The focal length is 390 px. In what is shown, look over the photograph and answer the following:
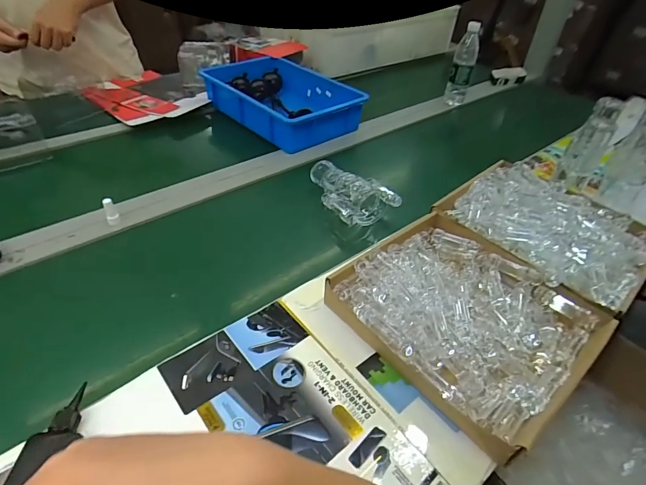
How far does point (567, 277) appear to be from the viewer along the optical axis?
1.870 feet

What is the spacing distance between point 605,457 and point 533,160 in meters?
0.67

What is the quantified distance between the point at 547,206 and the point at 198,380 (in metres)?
0.64

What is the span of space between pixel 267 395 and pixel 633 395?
2.171ft

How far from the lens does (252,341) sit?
52.1 cm

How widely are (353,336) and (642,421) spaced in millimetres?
566

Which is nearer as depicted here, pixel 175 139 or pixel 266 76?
pixel 175 139

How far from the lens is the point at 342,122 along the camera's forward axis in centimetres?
98.7

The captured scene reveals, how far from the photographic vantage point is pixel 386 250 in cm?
59.1

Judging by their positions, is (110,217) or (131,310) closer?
(110,217)

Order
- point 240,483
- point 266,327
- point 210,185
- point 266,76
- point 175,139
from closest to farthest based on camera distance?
point 240,483
point 266,327
point 210,185
point 175,139
point 266,76

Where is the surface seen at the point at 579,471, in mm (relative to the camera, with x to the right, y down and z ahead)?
(394, 352, 593)

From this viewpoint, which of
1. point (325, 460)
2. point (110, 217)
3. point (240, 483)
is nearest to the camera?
point (240, 483)

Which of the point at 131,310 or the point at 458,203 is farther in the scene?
the point at 131,310

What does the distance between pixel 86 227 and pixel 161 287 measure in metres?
0.26

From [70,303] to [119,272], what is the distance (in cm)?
10.8

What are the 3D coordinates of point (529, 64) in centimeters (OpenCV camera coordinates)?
(85.2, -73.5, 158.9)

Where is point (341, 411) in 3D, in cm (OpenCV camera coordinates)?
(2.2, 20.2, 46.1)

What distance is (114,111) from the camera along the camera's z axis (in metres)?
1.06

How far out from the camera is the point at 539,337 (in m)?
0.53

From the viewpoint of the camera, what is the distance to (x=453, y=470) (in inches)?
16.58

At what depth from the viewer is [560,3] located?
1.44 metres

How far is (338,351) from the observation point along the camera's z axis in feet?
1.72
